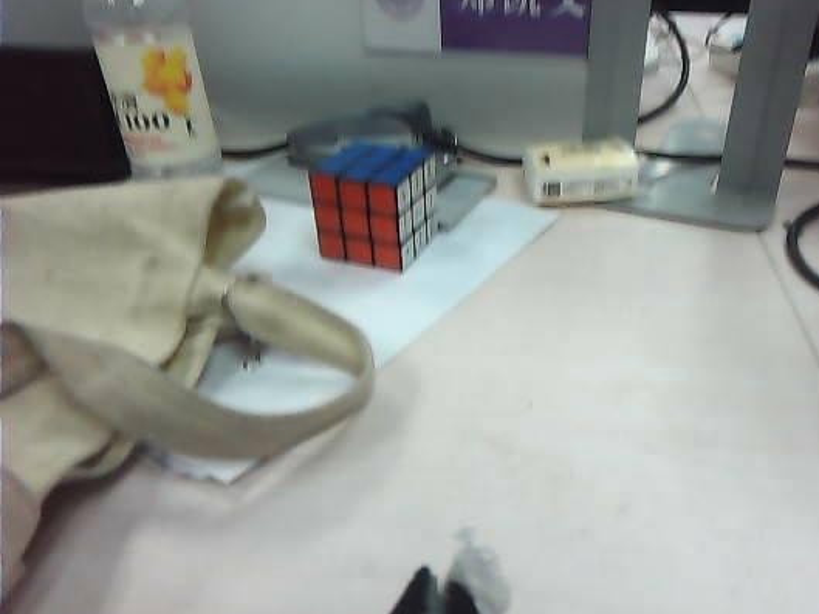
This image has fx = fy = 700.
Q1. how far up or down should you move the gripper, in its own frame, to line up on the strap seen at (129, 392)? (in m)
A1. down: 0.089

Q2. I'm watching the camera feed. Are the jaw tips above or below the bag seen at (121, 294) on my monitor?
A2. below

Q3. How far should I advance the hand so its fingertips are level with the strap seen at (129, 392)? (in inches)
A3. 5.9

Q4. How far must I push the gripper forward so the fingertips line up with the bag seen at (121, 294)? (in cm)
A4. 22.0

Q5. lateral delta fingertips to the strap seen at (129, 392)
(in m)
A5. left: 0.138

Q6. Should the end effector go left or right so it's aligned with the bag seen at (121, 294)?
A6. left

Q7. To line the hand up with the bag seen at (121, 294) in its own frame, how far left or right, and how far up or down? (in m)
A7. left: 0.175 / down: 0.088

